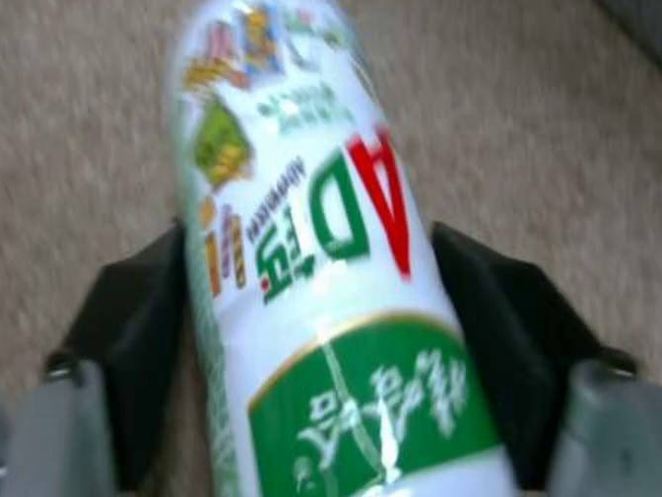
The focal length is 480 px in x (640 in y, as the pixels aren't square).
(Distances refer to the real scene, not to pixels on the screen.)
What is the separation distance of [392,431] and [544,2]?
195 mm

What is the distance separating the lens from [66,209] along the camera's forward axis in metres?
0.129

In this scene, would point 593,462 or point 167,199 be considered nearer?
point 593,462

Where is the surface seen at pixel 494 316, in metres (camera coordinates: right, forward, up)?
(0.030, 0.093, -0.010)

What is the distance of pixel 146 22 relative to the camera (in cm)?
16.6

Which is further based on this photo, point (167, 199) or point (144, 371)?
point (167, 199)

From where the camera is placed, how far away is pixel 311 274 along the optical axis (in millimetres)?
87

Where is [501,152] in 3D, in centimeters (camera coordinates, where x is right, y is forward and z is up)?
(6.0, 17.7, 2.5)

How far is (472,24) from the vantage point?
204 mm

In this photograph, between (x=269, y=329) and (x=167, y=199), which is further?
(x=167, y=199)

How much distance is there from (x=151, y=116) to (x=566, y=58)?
167 millimetres

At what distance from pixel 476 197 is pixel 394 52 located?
0.177 ft

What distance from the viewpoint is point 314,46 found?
110 millimetres

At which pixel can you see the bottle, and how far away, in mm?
(316,309), 84 mm

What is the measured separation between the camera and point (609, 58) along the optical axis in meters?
0.214

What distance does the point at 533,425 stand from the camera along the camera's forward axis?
0.084m

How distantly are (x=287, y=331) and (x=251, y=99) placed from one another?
0.132 ft

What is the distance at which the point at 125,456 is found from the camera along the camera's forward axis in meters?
0.078
